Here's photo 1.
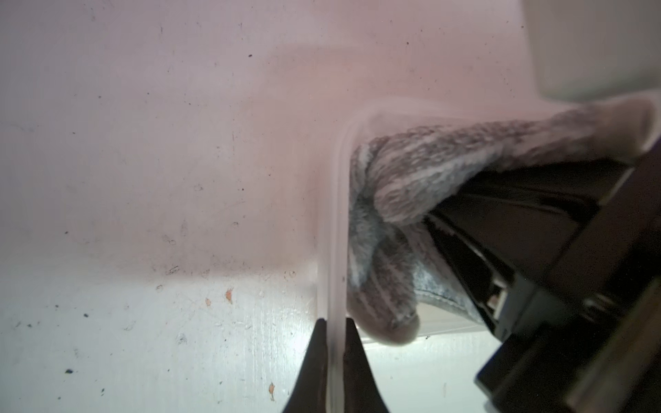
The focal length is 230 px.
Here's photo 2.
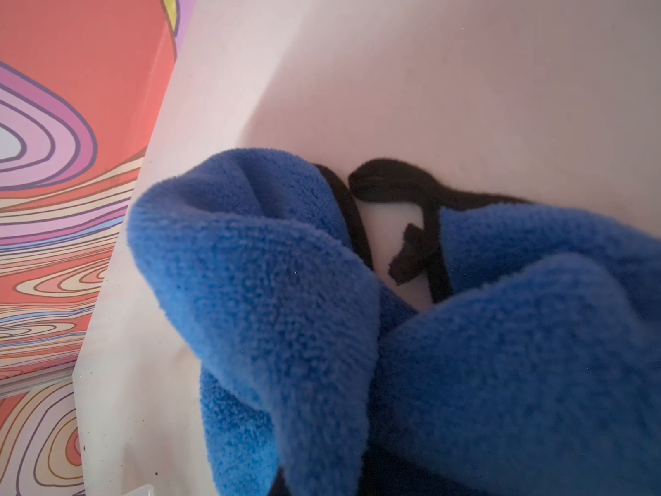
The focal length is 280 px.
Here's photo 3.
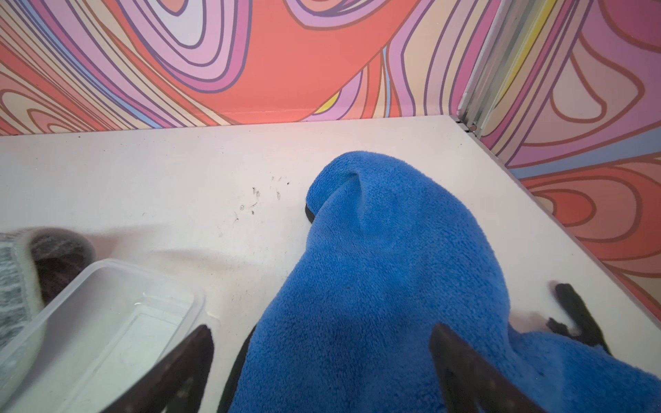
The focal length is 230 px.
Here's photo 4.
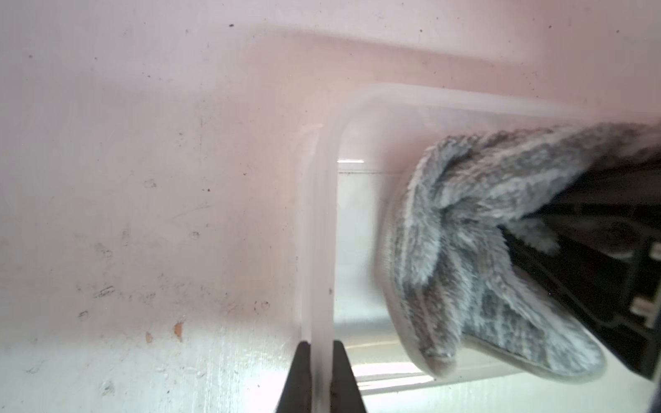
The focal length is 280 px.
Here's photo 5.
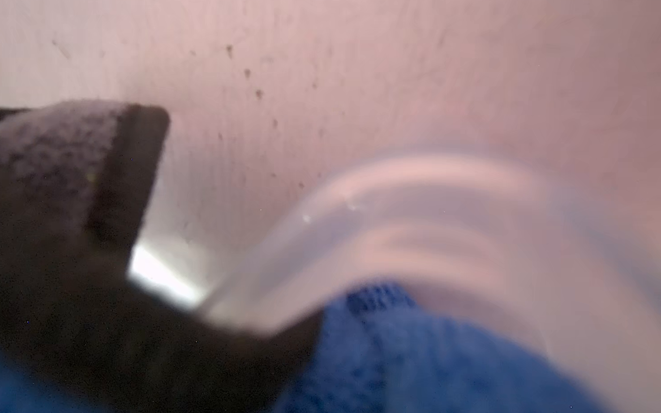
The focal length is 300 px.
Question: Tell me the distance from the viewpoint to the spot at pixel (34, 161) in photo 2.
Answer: The camera is 30.3 centimeters from the spot at pixel (34, 161) in photo 2.

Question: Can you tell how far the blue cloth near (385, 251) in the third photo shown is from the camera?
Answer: I'd say 16.2 centimeters.

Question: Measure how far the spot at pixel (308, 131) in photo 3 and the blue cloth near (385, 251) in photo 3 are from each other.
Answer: Roughly 24.5 centimeters in a straight line.

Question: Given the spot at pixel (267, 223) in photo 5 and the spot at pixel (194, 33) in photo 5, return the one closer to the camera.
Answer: The spot at pixel (194, 33) in photo 5 is nearer.

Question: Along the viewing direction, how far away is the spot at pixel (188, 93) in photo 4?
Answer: About 12.6 centimeters.

